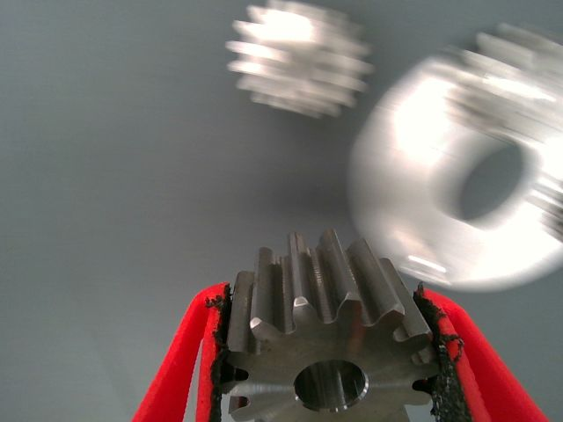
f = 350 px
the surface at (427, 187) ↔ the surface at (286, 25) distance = 10.9 cm
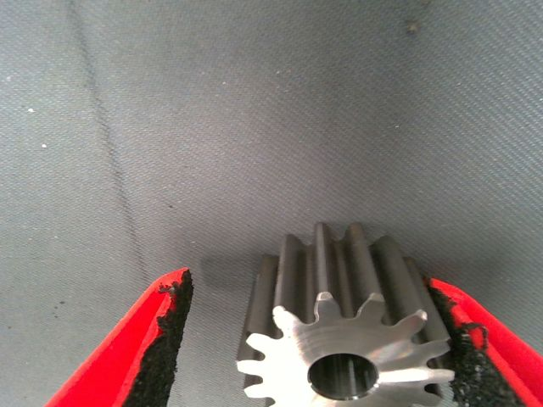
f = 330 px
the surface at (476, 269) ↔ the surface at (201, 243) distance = 8.0 cm
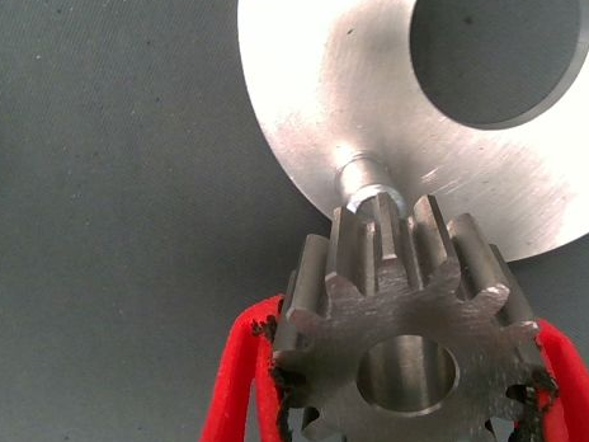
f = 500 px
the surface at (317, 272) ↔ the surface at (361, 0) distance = 7.8 cm
